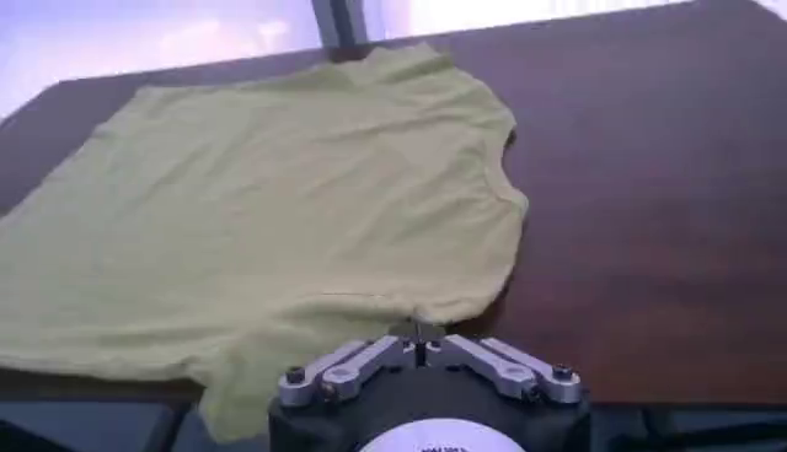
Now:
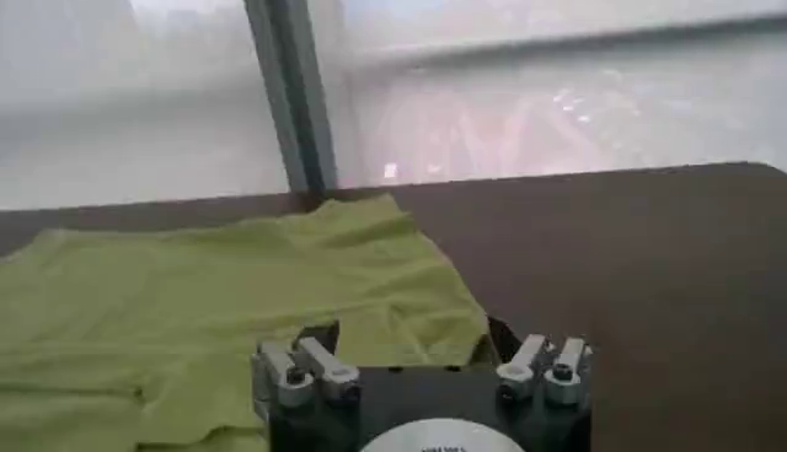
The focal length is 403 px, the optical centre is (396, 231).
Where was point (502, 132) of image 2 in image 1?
out of view
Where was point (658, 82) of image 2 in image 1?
out of view
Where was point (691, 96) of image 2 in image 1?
out of view
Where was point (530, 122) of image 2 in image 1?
out of view
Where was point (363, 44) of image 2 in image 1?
out of view
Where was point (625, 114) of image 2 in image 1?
out of view
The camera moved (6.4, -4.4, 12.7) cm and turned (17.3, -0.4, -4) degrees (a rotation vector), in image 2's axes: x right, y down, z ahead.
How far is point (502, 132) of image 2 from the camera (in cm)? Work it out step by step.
In image 1: out of view, so can't triangulate
Estimated depth ≈ 72.7 cm
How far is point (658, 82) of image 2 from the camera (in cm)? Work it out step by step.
In image 1: out of view, so can't triangulate
Estimated depth ≈ 65.5 cm
